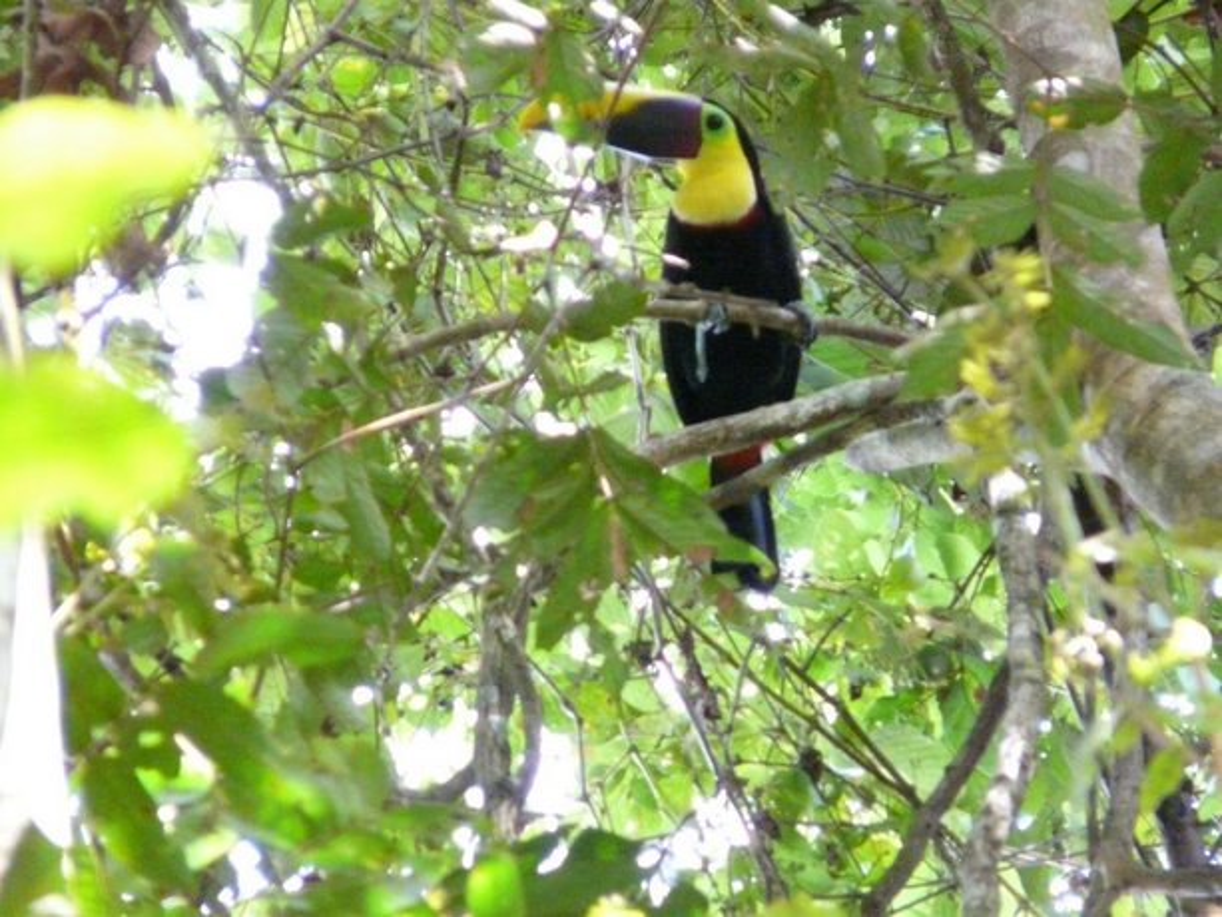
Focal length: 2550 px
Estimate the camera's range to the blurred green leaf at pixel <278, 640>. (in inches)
It's 65.5 inches away.
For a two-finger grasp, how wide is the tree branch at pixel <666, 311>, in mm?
My estimate is 34 millimeters.
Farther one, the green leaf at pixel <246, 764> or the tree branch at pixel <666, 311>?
The tree branch, I'd say.
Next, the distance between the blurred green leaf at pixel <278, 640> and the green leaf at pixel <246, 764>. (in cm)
Approximately 9.0 centimeters.
